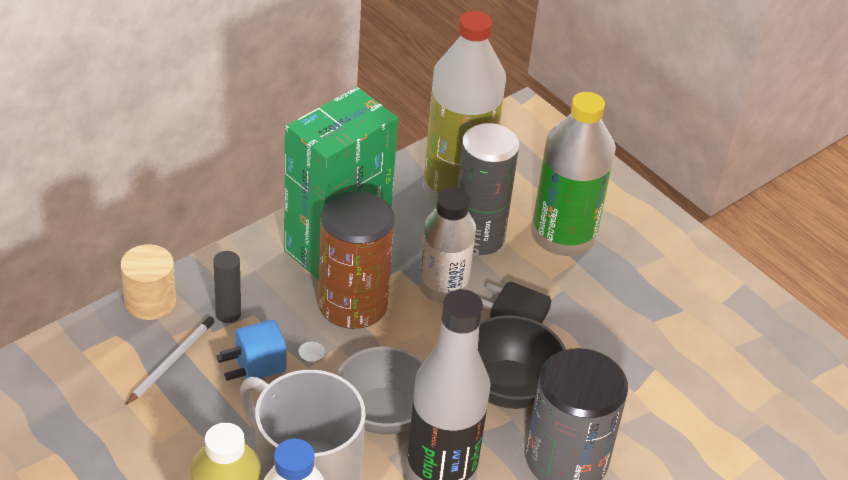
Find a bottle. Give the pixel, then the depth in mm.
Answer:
[447,245], 1410 mm

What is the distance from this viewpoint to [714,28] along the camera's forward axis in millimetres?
2611

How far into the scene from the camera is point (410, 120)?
2.966 metres

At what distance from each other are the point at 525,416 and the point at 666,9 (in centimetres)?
146.3

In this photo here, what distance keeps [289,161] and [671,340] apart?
0.397 m

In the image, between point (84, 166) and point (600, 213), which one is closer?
point (600, 213)

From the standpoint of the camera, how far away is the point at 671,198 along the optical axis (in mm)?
2861

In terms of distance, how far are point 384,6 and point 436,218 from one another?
187.0cm

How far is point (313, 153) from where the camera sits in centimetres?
137.0

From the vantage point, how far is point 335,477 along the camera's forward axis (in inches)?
48.86

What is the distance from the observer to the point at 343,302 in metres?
1.406

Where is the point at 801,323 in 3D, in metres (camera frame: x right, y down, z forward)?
(0.364, 0.081, 1.479)

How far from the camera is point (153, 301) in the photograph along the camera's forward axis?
55.47 inches

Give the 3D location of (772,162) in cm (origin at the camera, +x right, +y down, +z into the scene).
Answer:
(65.1, -14.5, 286.5)

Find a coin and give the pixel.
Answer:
(311, 352)

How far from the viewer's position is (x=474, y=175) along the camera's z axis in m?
1.436

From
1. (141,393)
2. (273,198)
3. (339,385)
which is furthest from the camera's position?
(273,198)

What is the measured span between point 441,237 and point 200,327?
9.33 inches

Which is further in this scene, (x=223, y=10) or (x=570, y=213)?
(x=223, y=10)
